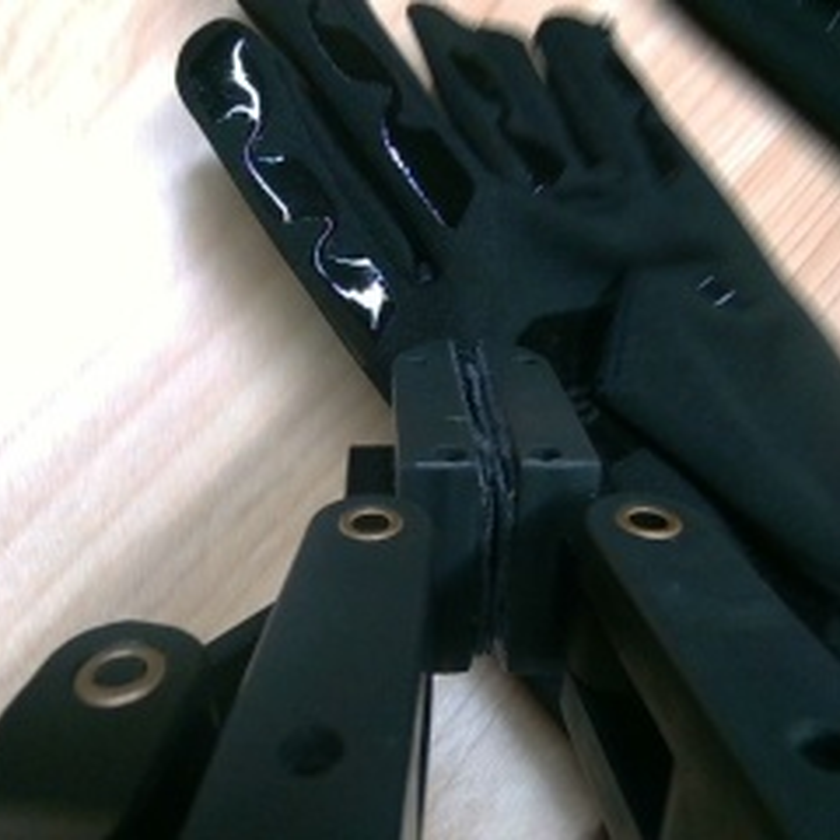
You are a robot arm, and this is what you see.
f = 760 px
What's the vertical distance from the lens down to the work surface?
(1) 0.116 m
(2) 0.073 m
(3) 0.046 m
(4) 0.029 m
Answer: 1
